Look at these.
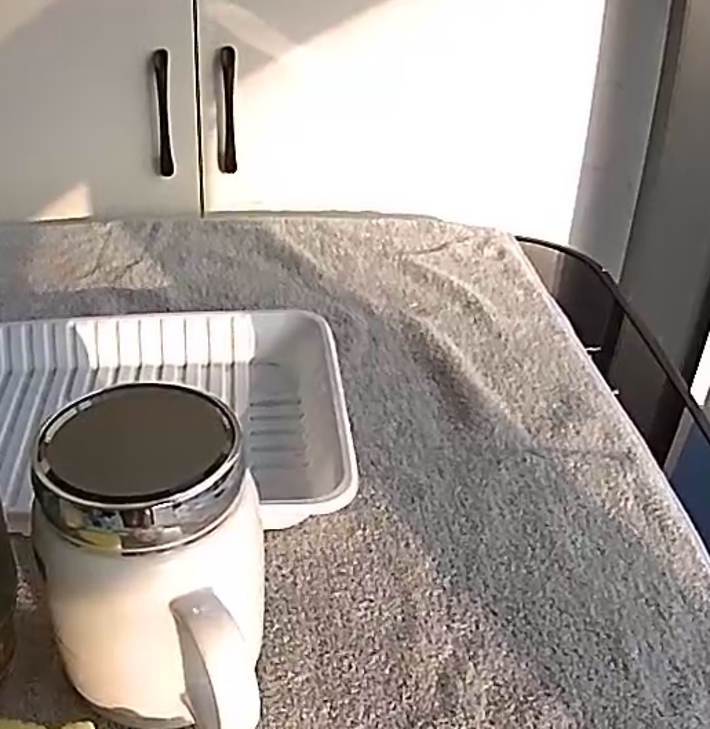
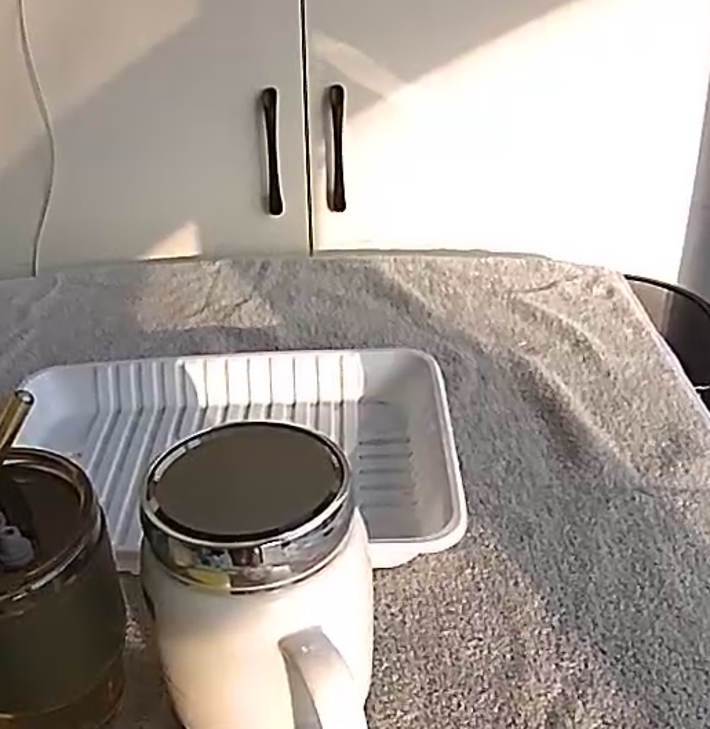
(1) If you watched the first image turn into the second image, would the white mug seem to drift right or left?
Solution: right
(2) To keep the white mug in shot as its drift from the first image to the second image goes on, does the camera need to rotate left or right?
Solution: right
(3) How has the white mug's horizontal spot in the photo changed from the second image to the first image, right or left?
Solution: left
